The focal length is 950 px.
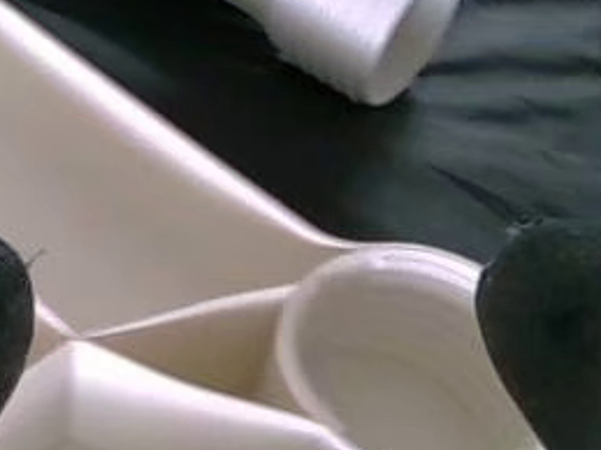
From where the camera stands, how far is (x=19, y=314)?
94mm

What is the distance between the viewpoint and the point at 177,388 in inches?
6.53

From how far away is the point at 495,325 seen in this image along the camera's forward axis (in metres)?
0.102

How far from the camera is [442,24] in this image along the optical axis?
0.289m

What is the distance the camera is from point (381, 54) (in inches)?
10.92

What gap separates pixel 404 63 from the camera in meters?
0.289

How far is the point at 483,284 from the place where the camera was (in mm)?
106

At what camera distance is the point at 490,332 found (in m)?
0.103

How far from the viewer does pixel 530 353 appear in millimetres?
95
